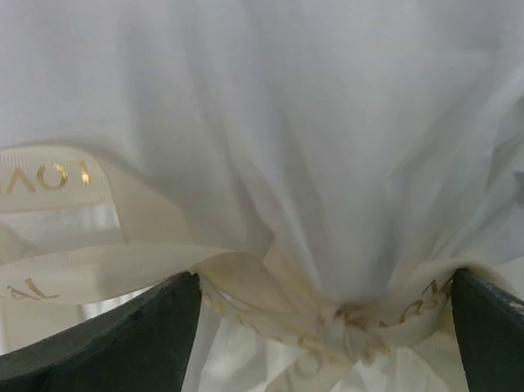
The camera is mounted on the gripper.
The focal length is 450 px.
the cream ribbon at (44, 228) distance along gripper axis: 2.0 cm
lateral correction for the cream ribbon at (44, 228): 10.0 cm left
